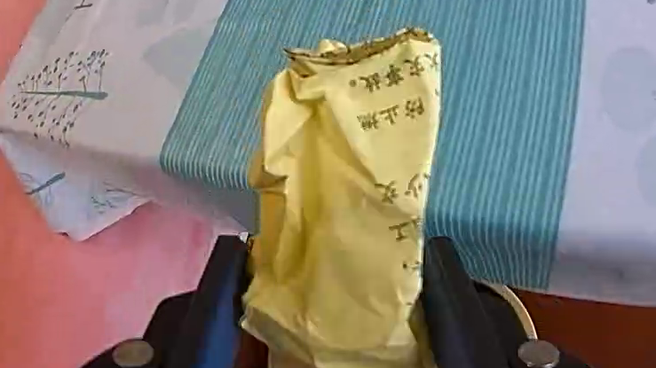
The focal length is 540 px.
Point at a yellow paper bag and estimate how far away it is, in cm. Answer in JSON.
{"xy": [339, 172], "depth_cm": 10.0}
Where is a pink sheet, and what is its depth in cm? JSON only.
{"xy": [28, 324], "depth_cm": 47.7}
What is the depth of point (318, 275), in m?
0.096
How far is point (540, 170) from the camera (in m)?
0.233
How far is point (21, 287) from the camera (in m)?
0.501
